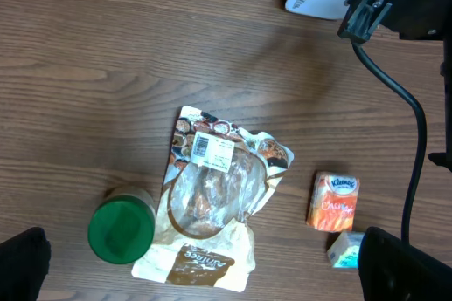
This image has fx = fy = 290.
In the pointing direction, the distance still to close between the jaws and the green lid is 14.8 centimeters.
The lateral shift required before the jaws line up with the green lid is 6.5 centimeters left.
